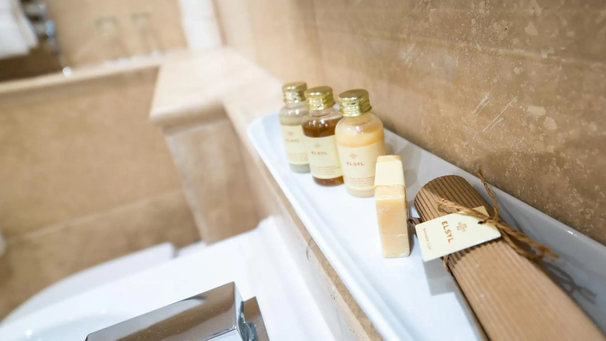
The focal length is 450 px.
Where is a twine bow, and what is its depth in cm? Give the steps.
Pixel: (502, 226)
Edges: (440, 199), (557, 257)
Span in pixels = sqrt((557 - 440)^2 + (257 - 199)^2) = 131 px
Real span: about 6.6 cm
Distance from the camera = focal length * real span / span in pixels = 450 * 6.6 / 131 = 22.7 cm
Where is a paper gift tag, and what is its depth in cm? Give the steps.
Pixel: (453, 234)
Edges: (418, 241), (496, 228)
Span in pixels = sqrt((496 - 418)^2 + (241 - 228)^2) = 79 px
Real span: about 4.2 cm
Distance from the camera = focal length * real span / span in pixels = 450 * 4.2 / 79 = 23.9 cm
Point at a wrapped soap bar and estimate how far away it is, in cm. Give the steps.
Pixel: (391, 206)
Edges: (387, 155), (396, 257)
Span in pixels = sqrt((396 - 387)^2 + (257 - 155)^2) = 102 px
Real span: about 6.0 cm
Distance from the camera = focal length * real span / span in pixels = 450 * 6.0 / 102 = 26.5 cm
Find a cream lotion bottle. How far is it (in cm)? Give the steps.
Pixel: (359, 142)
Edges: (355, 89), (361, 195)
Span in pixels = sqrt((361 - 355)^2 + (195 - 89)^2) = 106 px
Real span: about 7.6 cm
Distance from the camera = focal length * real span / span in pixels = 450 * 7.6 / 106 = 32.3 cm
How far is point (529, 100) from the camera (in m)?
0.236
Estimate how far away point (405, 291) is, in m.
0.247
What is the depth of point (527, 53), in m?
0.228
